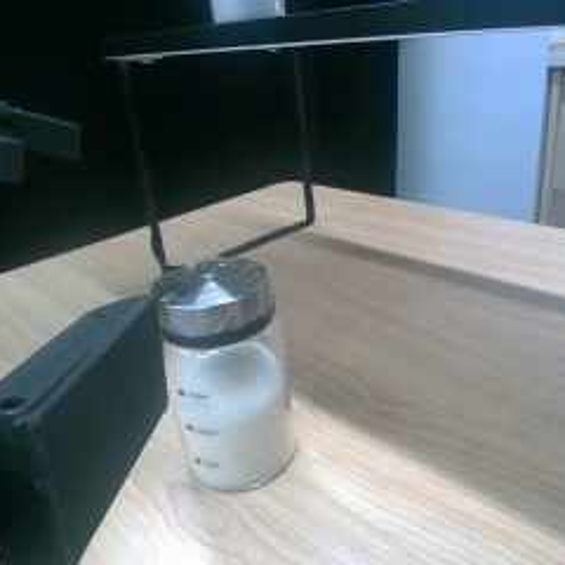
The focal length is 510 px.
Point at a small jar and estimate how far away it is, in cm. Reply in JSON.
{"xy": [224, 363], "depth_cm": 28.8}
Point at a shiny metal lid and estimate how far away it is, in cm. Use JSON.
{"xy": [215, 293], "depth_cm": 28.5}
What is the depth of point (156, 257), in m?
0.677
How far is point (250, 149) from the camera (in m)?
1.115
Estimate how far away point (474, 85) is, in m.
1.869
